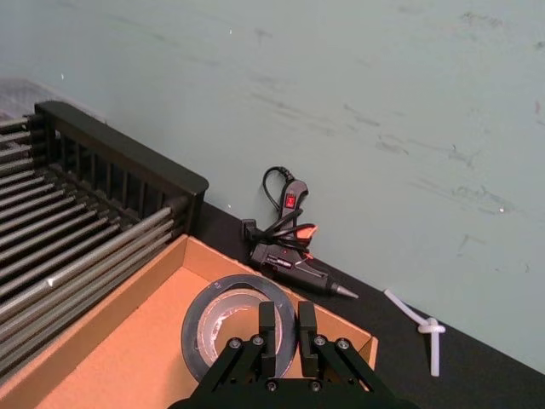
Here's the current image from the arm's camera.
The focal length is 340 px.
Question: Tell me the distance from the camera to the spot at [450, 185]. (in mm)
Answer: 322 mm

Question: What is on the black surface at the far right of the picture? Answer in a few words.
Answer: A white knotted strip

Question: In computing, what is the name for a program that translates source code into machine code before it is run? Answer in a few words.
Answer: A compiler

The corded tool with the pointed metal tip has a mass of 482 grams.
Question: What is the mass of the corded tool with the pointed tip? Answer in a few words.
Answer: 482 grams

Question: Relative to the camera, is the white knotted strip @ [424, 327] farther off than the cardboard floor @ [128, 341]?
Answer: yep

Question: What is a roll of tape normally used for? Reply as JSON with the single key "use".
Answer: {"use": "sticking or sealing things together"}

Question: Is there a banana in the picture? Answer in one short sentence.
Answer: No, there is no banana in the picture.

